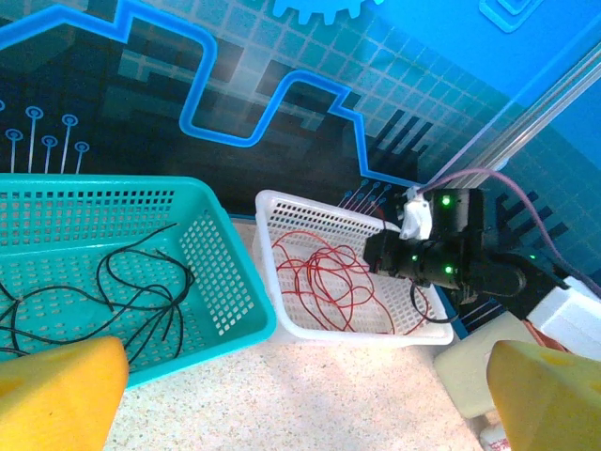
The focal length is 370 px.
Measured from the camera, the point at (43, 383) is 6.8 cm away.
Measured from the camera, the point at (146, 399) is 41.3 cm away.
Measured from the camera, the point at (515, 48) is 62.1 cm away.
Measured from the camera, the point at (464, 388) is 65.1 cm away.
Measured from the camera, the point at (131, 63) is 43.4 cm away.
Measured from the camera, the point at (563, 382) is 6.8 cm away.
